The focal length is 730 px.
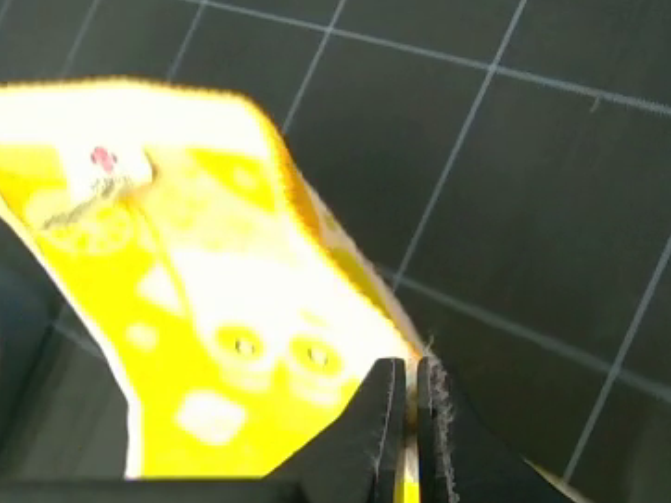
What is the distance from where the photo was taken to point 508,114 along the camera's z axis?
32.9 centimetres

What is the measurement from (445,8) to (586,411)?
0.687 feet

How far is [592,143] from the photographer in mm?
302

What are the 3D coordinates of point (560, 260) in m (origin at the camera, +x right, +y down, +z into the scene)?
(0.094, 0.004, 0.296)

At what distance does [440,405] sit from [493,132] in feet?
0.779

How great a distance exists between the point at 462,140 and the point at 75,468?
0.923 ft

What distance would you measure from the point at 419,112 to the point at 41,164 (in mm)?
178

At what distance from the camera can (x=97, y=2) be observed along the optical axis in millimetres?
529

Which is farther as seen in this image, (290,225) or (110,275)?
(110,275)

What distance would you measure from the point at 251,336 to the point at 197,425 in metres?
0.039

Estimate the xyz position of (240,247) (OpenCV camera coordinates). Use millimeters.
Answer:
(-28, -1, 224)

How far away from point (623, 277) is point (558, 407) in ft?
0.191

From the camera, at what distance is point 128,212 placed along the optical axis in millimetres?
239

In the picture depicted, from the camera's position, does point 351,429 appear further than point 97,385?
No

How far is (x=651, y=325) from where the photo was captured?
0.881 ft

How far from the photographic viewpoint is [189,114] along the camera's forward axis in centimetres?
21.7

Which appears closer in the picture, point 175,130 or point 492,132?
point 175,130

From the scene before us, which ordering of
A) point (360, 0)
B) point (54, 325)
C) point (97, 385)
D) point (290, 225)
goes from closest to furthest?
1. point (290, 225)
2. point (360, 0)
3. point (97, 385)
4. point (54, 325)

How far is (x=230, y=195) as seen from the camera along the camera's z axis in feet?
0.724

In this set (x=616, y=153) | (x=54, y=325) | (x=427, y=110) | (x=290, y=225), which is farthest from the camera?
(x=54, y=325)

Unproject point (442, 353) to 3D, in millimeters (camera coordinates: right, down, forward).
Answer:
(47, 45, 315)

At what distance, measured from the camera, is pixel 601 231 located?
0.290 meters

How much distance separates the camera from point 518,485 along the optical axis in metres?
0.082
